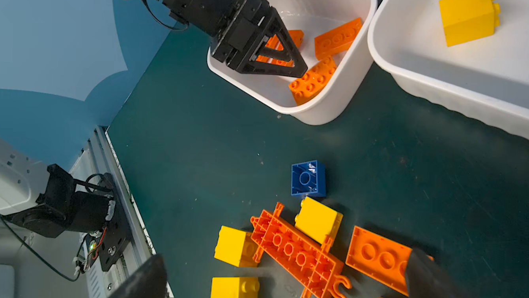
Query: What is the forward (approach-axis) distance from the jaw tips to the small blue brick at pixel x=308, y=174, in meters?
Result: About 0.165 m.
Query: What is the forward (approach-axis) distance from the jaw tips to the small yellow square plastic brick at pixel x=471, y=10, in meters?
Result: About 0.194 m.
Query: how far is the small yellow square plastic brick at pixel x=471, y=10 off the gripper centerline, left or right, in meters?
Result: Right: 0.179 m.
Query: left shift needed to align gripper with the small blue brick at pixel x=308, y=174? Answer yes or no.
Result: No.
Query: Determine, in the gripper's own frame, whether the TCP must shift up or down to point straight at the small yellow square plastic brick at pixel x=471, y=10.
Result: Up.
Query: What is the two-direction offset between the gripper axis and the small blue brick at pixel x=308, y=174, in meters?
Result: Right: 0.033 m, down: 0.092 m.
